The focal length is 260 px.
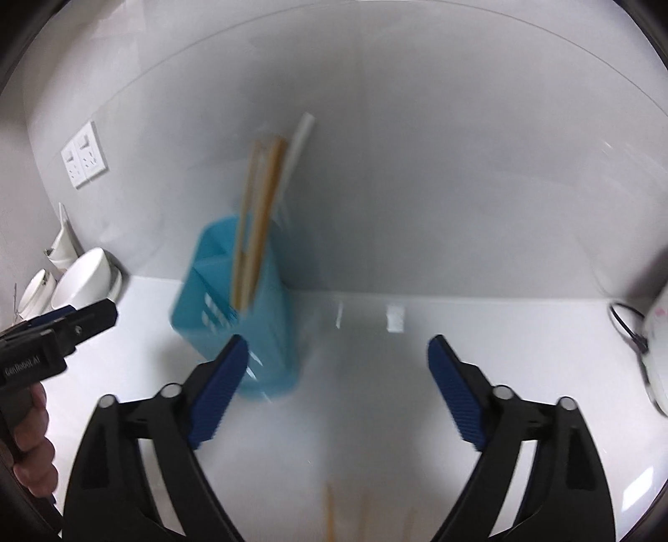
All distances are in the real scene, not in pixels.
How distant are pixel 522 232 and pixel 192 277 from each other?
1.144ft

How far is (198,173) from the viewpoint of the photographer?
9.60 inches

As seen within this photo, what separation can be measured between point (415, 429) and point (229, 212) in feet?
1.021

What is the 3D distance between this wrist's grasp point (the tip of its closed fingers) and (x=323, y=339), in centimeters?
17.8

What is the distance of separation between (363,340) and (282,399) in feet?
0.378

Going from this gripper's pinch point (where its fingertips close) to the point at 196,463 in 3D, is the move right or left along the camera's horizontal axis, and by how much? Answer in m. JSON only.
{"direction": "left", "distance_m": 0.038}

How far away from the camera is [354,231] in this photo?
27.2 cm

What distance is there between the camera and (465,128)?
175 mm

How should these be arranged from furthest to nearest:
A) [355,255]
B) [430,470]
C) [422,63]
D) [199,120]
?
[355,255]
[199,120]
[430,470]
[422,63]

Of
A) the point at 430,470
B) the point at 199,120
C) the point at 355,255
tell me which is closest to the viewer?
the point at 430,470

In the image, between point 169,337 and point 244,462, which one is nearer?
point 244,462

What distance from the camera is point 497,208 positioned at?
0.220 m

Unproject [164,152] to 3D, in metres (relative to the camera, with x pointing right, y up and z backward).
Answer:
(-0.208, 0.141, -0.227)

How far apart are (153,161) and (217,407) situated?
1.017 feet

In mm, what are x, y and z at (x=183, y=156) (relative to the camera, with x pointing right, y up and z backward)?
(-179, 131, -230)

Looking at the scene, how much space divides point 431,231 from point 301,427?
0.242m

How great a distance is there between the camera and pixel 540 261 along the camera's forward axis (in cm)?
25.0

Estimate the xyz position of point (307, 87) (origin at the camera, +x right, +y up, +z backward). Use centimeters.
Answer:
(-2.8, 15.5, -17.4)

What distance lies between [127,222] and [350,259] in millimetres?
377

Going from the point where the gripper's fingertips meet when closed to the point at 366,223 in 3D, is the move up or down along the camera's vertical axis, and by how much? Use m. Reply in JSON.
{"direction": "up", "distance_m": 0.087}

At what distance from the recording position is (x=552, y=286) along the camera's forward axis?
272 mm

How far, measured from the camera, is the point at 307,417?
23.1 cm

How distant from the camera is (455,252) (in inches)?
10.54

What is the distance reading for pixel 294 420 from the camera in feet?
0.751

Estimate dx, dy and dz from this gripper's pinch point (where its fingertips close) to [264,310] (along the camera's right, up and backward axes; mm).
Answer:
(-61, 7, -64)

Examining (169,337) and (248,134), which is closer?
(248,134)
